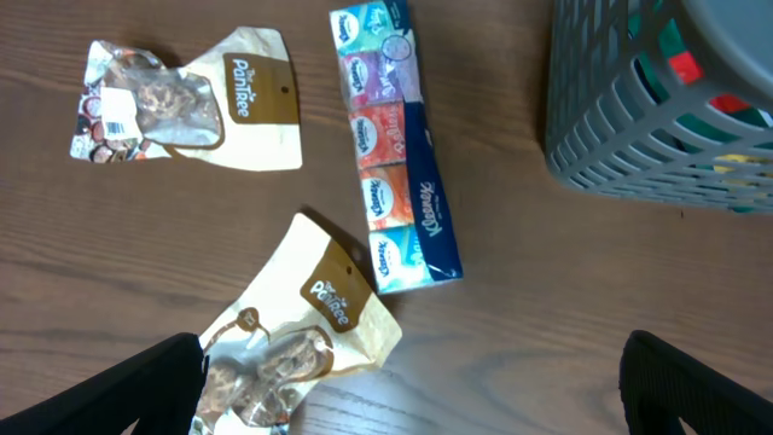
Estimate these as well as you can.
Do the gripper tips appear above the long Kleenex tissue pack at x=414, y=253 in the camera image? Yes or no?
No.
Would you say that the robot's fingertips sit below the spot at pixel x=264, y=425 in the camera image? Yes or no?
No.
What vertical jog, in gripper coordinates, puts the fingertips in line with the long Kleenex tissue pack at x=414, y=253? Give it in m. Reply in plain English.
The up/down offset of the long Kleenex tissue pack at x=414, y=253 from the tool axis, in the end effector's frame, is 0.096 m down.
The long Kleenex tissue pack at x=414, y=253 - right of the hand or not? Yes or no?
yes
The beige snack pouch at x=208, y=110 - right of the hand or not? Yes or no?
no
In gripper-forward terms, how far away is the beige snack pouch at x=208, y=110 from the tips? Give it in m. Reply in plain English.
Counting only the direction the gripper points, the beige snack pouch at x=208, y=110 is ahead of the jaw tips by 0.316 m.
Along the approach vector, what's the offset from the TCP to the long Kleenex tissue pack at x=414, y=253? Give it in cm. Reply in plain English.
Along the tool axis, the long Kleenex tissue pack at x=414, y=253 sits beyond the tool tip by 20.7 cm.
